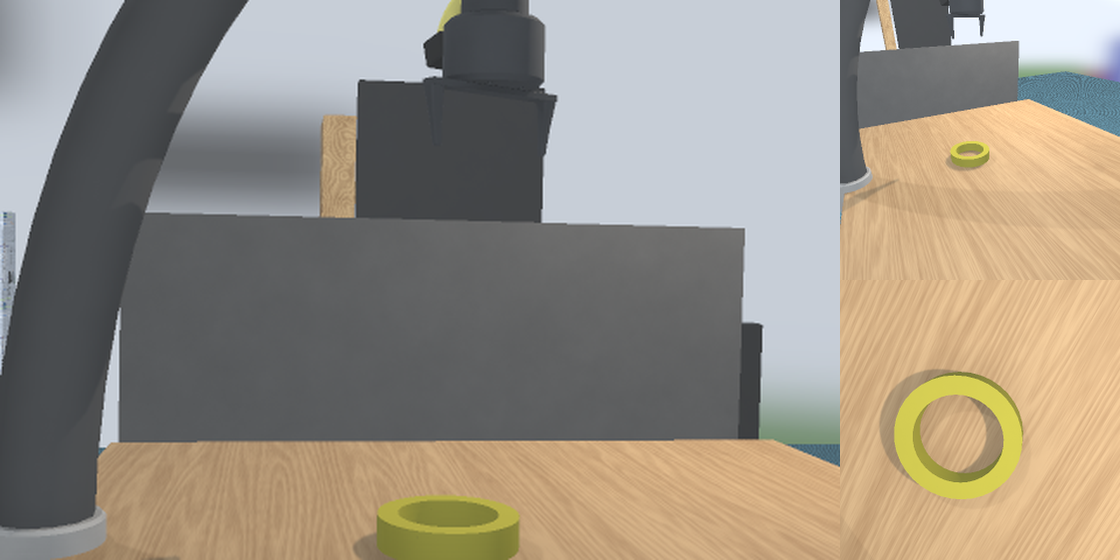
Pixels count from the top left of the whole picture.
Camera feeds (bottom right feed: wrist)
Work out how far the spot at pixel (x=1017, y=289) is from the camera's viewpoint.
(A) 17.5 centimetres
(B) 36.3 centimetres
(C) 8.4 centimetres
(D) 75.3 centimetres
(B)
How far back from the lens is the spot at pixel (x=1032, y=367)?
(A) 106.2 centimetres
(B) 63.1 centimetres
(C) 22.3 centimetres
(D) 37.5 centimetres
(D)
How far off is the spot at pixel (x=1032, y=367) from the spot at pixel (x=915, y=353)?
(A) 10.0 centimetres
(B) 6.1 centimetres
(A)
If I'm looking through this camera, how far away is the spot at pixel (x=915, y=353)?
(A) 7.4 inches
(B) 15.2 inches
(B)
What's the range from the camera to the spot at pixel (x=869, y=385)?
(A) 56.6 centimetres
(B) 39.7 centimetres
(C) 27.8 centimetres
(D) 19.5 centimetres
(B)
